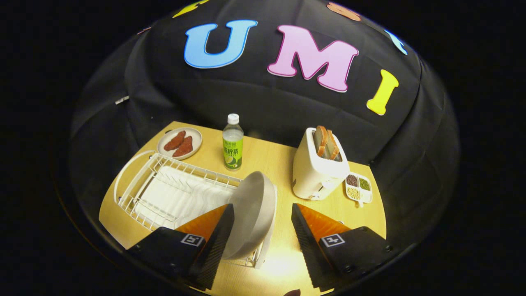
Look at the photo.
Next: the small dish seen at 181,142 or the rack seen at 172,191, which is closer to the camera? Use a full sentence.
Depth-wise, of the small dish seen at 181,142 and the rack seen at 172,191, the nearer is the rack.
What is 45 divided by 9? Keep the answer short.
It is 5
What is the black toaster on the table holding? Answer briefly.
The toaster is white; it holds bread
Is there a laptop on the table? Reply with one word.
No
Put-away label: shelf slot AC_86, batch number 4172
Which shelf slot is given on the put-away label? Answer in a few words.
Slot AC_86
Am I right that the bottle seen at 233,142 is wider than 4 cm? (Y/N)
Y
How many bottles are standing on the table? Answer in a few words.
One bottle
